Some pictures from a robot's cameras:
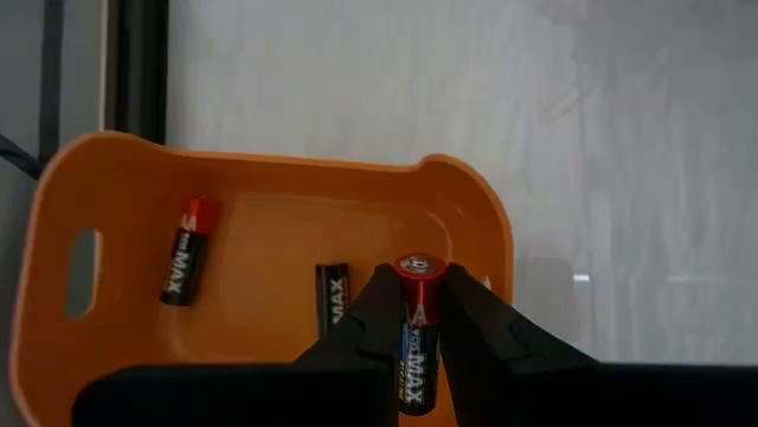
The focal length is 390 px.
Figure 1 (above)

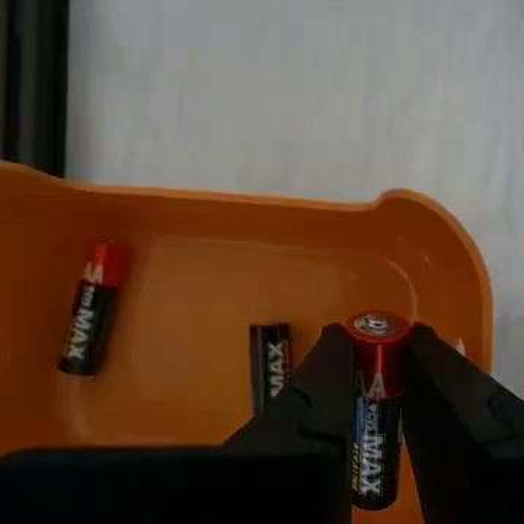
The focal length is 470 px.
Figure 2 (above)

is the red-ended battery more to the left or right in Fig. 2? left
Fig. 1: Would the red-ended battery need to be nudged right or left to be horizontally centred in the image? right
